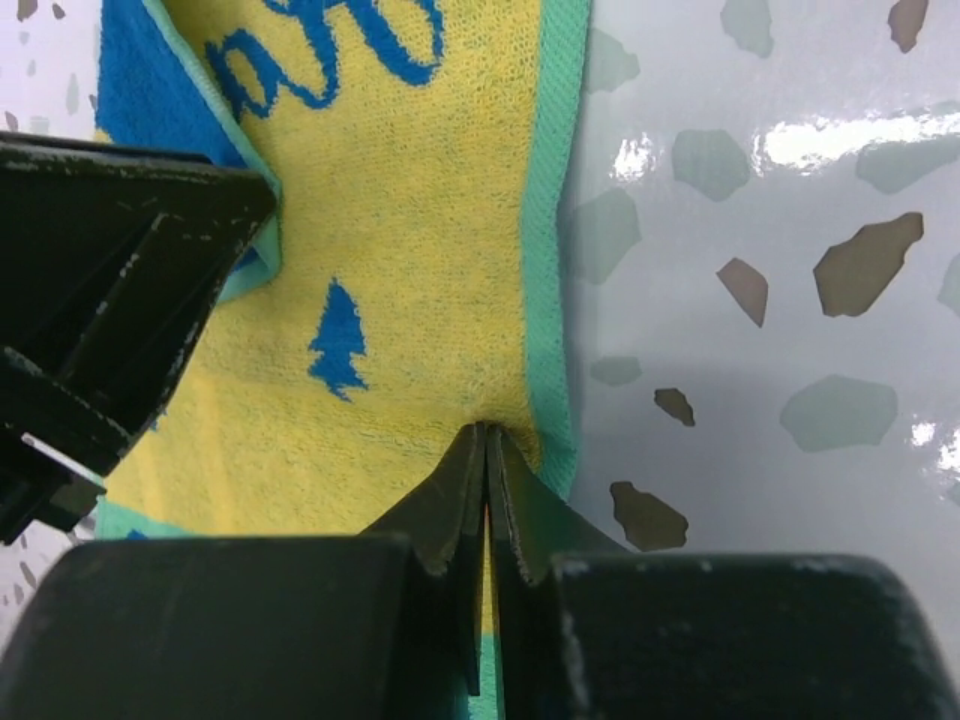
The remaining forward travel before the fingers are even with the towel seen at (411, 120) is 0.055 m.
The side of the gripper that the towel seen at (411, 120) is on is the left.
